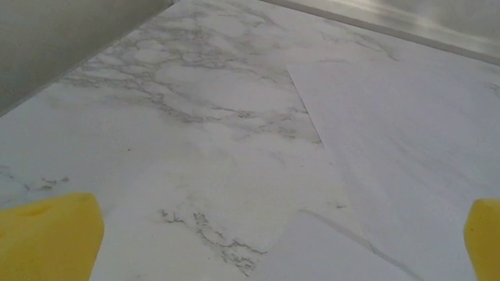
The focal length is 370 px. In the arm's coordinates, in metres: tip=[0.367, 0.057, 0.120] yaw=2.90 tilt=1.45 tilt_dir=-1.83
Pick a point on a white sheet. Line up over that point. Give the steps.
White sheet: at (421, 141)
Going straight down, the gripper lands: below the picture
Offset right in the picture ~ 0.128 m
Offset up in the picture ~ 0.163 m
Picture right, in the arm's axes = (cos(yaw), sin(yaw)) = (cos(2.90), sin(2.90)) = (-0.971, 0.239)
Picture up, in the arm's axes = (-sin(yaw), cos(yaw)) = (-0.239, -0.971)
Move = offset right * picture right + offset up * picture up = 0.128 * (-0.971, 0.239) + 0.163 * (-0.239, -0.971) = (-0.163, -0.128) m
Goal = tip + move = (0.367, 0.057) + (-0.163, -0.128) = (0.204, -0.071) m
Length of the move = sqrt((-0.163)**2 + (-0.128)**2) = 0.207 m
Lined up before moving (within 0.02 m)? 0.207 >= 0.02, so no
